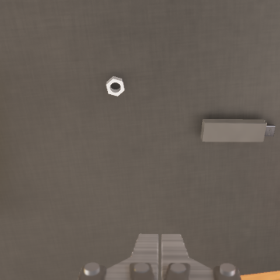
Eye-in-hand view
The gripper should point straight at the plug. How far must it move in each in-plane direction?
Right: 48 mm; up: 13 mm.
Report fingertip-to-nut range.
117 mm.
